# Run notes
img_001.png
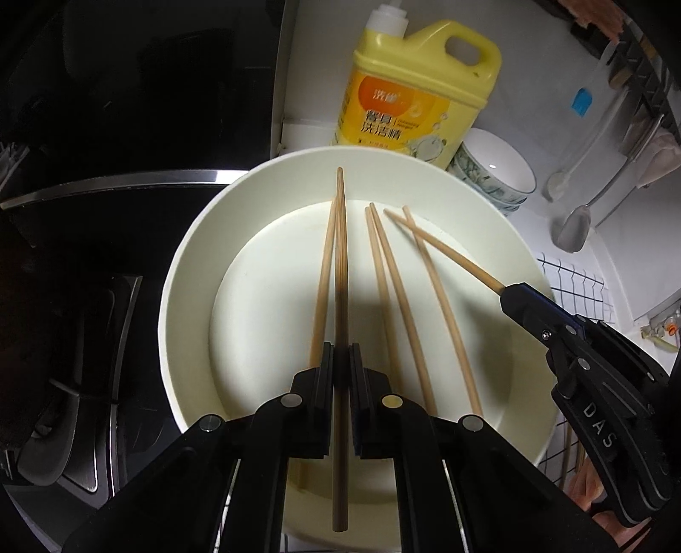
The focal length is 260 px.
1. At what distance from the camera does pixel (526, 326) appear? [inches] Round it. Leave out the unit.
4
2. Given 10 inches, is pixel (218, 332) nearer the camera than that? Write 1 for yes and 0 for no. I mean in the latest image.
1
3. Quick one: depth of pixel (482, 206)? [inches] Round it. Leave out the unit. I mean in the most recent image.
9
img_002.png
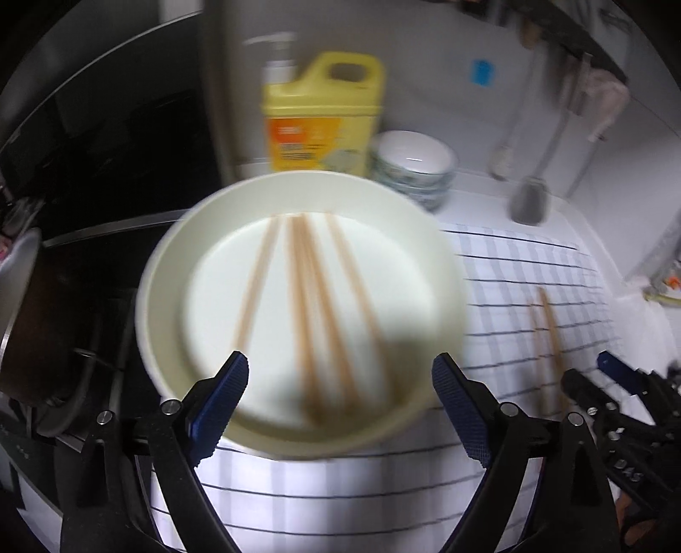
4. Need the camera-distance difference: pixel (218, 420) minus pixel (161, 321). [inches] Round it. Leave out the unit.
-5
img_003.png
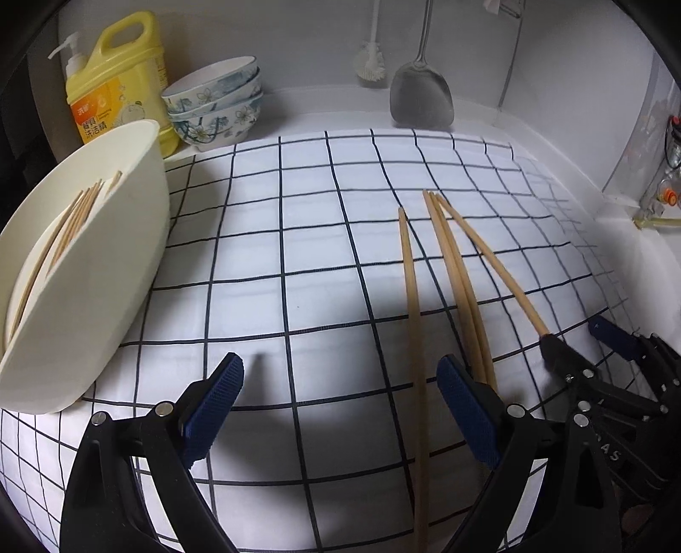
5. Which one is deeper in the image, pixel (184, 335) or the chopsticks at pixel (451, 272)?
chopsticks at pixel (451, 272)
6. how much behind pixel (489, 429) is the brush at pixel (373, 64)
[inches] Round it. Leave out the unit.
8
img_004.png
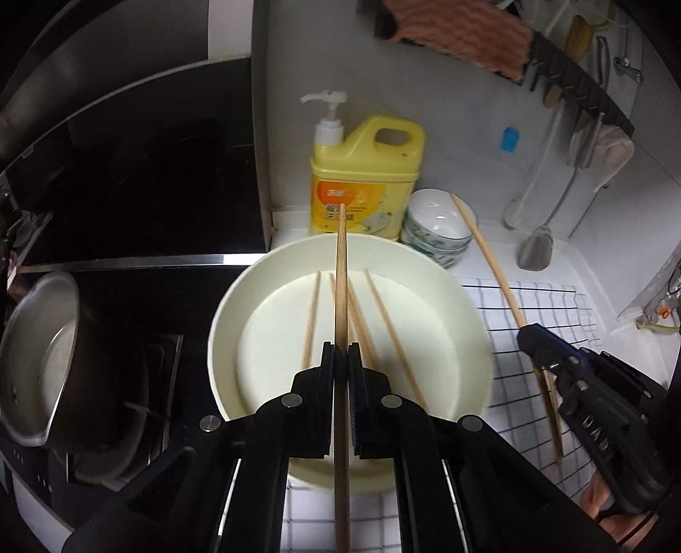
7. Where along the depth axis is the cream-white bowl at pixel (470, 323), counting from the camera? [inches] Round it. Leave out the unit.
11
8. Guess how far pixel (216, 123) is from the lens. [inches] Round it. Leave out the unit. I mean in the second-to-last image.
8
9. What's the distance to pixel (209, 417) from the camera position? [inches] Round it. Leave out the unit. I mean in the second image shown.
3
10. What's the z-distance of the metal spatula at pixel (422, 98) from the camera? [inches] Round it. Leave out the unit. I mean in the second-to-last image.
10
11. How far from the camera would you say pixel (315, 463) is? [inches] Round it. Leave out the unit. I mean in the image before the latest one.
4
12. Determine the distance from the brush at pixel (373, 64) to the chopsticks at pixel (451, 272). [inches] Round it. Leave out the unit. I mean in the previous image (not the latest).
13
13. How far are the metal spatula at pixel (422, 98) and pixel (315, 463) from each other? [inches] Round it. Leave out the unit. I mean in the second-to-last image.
15
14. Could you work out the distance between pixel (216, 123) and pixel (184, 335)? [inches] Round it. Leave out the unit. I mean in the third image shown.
9
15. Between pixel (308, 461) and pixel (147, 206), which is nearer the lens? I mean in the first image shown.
pixel (308, 461)
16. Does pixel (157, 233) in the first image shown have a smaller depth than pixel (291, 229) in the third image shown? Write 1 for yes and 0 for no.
0
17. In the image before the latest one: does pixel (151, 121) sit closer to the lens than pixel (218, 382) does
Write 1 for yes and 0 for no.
0
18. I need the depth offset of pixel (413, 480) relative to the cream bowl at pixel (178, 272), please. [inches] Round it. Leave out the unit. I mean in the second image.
-2
